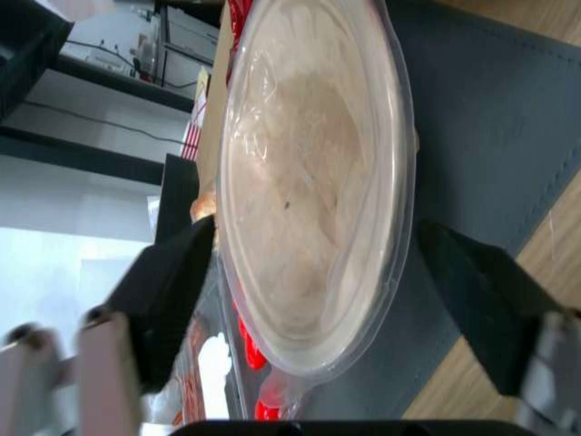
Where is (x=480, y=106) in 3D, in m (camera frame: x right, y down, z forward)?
(0.086, -0.039, 0.131)

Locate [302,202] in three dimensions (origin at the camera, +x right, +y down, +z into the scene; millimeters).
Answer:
(8, -10, 204)

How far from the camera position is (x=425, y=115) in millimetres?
156

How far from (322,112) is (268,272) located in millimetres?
85

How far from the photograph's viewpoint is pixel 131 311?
77mm

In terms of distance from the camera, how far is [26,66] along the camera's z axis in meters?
0.787

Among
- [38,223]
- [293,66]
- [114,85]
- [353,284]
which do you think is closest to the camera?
[353,284]

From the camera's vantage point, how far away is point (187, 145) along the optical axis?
103.8 centimetres

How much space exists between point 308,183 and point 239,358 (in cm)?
16.6

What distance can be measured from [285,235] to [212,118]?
1.588 ft

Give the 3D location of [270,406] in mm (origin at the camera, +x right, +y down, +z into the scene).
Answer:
(-16, 109, 233)

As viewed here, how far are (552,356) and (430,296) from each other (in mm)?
77

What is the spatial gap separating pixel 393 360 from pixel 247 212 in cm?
12.6

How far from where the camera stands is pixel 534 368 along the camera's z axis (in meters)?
0.073

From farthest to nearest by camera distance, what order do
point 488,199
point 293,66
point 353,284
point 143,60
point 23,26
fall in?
point 143,60
point 23,26
point 293,66
point 488,199
point 353,284

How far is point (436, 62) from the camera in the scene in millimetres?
153

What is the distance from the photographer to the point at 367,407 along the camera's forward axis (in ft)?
0.580

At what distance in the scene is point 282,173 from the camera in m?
0.226

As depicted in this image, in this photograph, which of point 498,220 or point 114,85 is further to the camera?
point 114,85

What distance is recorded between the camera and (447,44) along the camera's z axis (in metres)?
0.148

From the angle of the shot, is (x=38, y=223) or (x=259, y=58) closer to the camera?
(x=259, y=58)

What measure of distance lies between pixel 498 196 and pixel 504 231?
0.037 ft
